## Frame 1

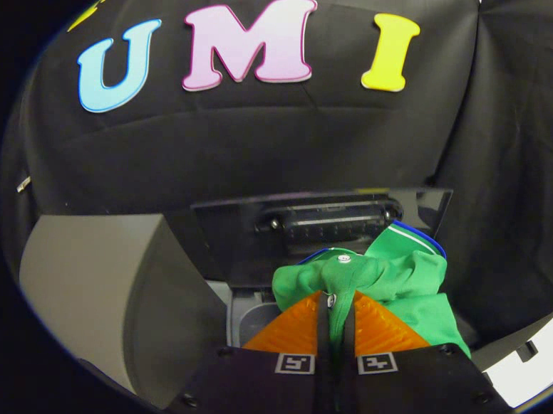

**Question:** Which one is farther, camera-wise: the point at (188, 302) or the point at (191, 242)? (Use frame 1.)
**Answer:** the point at (191, 242)

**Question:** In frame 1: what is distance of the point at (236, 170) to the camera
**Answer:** 71.0 centimeters

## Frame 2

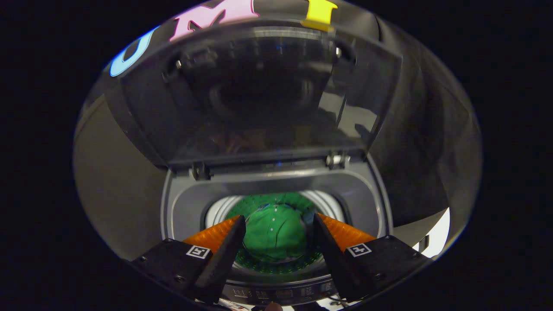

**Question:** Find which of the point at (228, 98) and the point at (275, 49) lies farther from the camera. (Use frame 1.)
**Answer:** the point at (228, 98)

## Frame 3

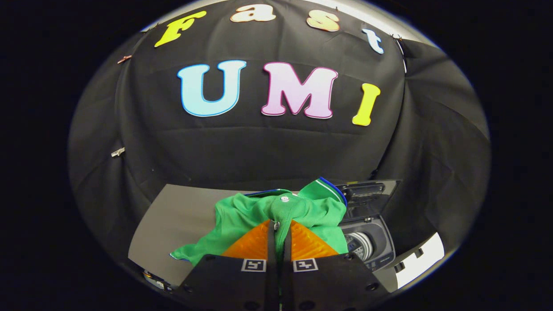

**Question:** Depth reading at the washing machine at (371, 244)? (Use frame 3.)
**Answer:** 41.7 centimeters

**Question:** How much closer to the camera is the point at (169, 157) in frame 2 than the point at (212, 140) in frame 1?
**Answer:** 41.2 centimeters

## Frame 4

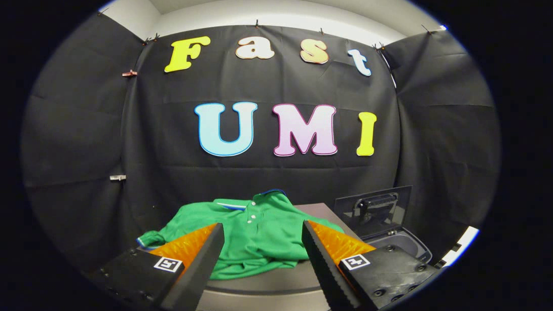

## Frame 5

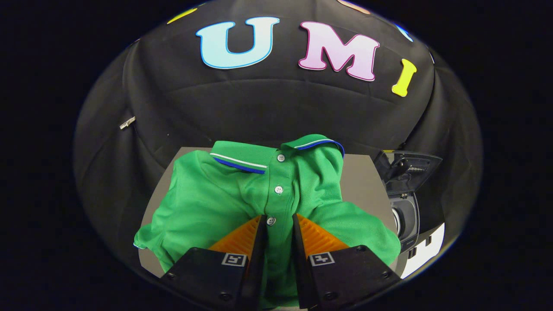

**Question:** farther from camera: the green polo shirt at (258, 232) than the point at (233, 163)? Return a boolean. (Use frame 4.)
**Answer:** false

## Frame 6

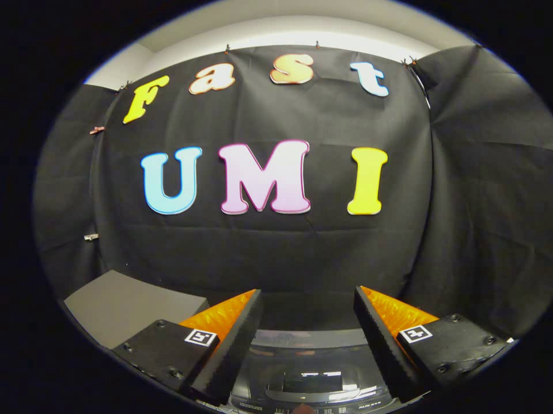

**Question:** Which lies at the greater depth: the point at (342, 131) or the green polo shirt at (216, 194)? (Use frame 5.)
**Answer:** the point at (342, 131)

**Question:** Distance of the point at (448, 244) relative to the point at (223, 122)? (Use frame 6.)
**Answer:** 108.5 centimeters

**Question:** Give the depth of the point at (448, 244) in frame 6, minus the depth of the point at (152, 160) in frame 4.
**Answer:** -25.3 centimeters

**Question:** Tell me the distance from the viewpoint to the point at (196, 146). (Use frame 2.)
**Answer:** 21.9 centimeters

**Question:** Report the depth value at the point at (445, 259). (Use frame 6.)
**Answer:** 50.6 centimeters

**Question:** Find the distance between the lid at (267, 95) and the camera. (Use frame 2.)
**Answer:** 16.5 centimeters

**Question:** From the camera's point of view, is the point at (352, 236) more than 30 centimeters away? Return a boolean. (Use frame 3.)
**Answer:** true

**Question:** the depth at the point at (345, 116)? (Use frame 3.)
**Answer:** 70.0 centimeters

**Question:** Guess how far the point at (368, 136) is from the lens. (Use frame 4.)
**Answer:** 92.8 centimeters

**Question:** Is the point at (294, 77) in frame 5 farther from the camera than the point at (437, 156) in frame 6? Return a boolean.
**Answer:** false

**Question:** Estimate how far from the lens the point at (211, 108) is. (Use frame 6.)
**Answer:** 67.3 centimeters

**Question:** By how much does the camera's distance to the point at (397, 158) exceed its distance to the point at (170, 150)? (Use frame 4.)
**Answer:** 18.8 centimeters

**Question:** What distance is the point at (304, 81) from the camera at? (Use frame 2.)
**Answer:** 15.2 centimeters

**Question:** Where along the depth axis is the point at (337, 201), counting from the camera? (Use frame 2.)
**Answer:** 28.3 centimeters

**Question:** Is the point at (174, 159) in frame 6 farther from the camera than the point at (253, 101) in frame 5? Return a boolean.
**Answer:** true

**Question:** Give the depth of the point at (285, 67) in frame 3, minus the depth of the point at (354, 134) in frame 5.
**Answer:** -15.2 centimeters

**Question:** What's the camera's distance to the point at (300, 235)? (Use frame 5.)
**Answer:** 9.9 centimeters

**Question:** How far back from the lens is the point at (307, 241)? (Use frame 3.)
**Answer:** 9.2 centimeters

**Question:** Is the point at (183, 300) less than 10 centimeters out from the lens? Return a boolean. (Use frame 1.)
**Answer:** false

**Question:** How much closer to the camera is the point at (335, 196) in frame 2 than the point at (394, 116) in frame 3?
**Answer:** 42.5 centimeters

